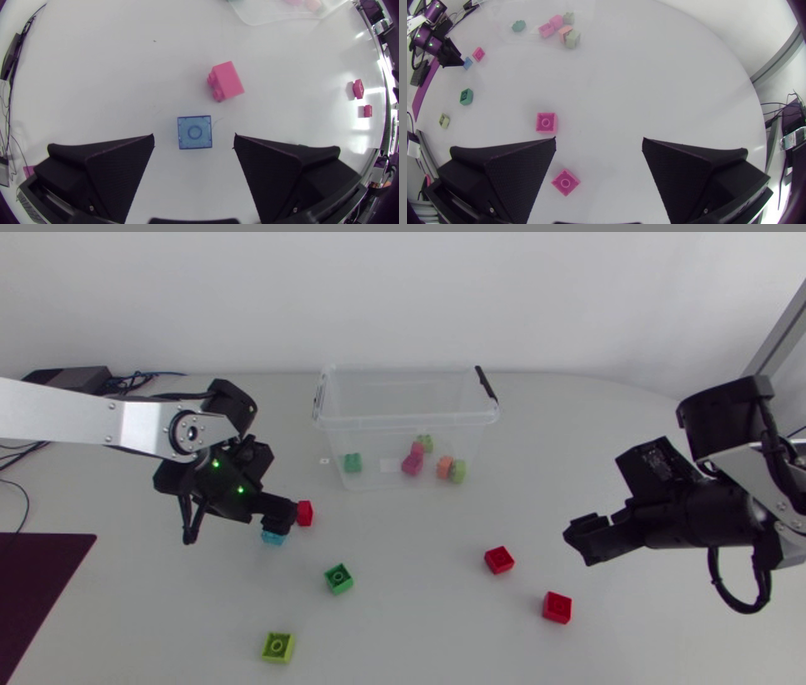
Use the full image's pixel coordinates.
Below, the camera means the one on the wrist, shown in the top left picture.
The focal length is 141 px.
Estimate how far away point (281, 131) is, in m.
0.145
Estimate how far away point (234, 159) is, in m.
0.143
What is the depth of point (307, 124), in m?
0.145
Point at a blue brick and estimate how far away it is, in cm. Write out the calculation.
Location: (195, 132)
Opposite edges: (177, 133), (211, 131)
Size in the image = sqrt((211 - 177)^2 + (133 - 131)^2) = 34 px
Real size ≈ 3.1 cm
Depth = focal length * real size / size in the image = 141 * 3.1 / 34 = 12.9 cm
